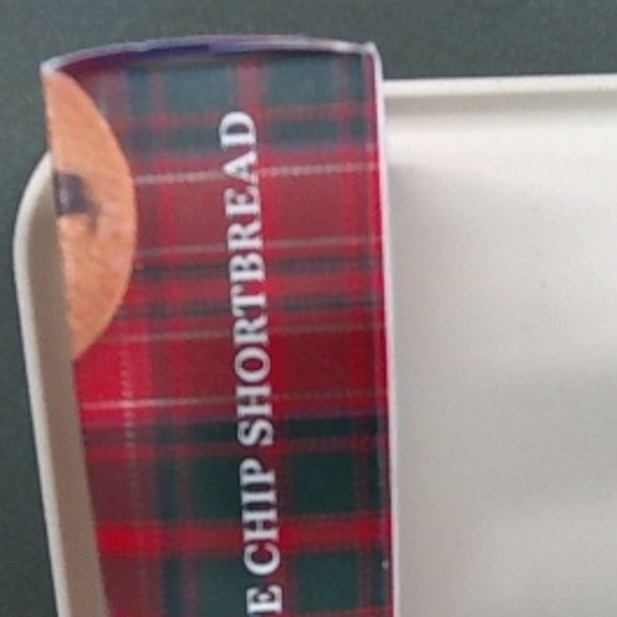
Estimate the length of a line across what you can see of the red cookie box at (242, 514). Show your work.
True size ≈ 3.9 cm
Edge pixels: (95, 519), (393, 509)
Size in pixels = √((393 − 95)² + (519 − 509)²) = 298 px
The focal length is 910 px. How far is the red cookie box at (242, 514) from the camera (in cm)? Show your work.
Depth = focal length × true size / size in pixels = 910 × 3.9 / 298 = 11.9 cm
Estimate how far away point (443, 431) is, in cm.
21.4
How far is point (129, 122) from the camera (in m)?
0.106
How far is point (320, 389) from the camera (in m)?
0.112
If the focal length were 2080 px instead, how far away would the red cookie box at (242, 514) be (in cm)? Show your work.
Depth = focal length × true size / size in pixels = 2080 × 3.9 / 298 = 27.2 cm
